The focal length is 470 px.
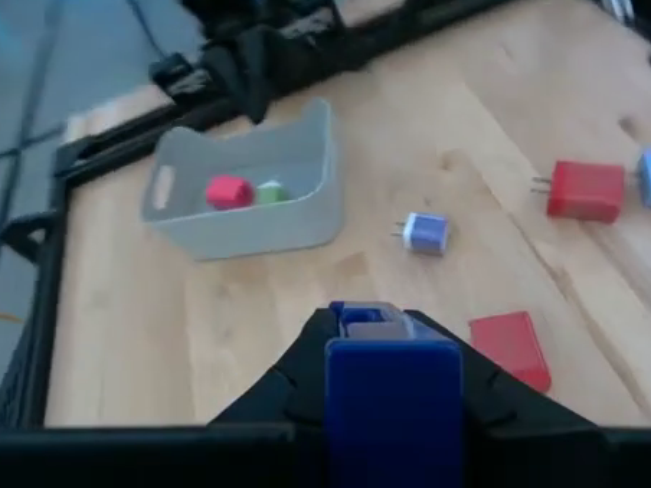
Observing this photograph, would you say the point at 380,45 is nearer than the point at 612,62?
No

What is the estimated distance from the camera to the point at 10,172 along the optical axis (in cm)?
231.3

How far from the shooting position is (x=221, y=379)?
0.43 metres

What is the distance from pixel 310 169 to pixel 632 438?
0.51 metres

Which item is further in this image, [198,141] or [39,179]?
[39,179]

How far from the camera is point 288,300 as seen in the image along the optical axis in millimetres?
454

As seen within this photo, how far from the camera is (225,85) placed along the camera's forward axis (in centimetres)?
41.4

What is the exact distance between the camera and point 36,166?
7.454ft

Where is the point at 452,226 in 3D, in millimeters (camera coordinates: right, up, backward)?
(122, 17, -449)

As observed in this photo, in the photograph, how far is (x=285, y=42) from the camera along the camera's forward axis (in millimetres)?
426

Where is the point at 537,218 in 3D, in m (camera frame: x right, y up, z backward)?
(0.195, 0.024, -0.428)

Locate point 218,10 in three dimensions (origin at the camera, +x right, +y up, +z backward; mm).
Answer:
(-95, 206, -409)

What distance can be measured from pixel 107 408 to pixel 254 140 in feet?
1.02

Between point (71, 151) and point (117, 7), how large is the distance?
2.98 metres

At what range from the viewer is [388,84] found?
594 mm

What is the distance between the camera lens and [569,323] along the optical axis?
1.209 feet

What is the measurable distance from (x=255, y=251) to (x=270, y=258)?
0.02 meters

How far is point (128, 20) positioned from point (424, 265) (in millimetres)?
3147

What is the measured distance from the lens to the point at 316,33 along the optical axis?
434 millimetres

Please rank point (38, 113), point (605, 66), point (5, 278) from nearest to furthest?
1. point (605, 66)
2. point (5, 278)
3. point (38, 113)

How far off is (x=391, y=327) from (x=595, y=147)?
1.532 feet

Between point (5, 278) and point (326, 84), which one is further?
point (5, 278)

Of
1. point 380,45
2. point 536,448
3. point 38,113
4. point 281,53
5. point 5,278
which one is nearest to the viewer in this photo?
point 536,448
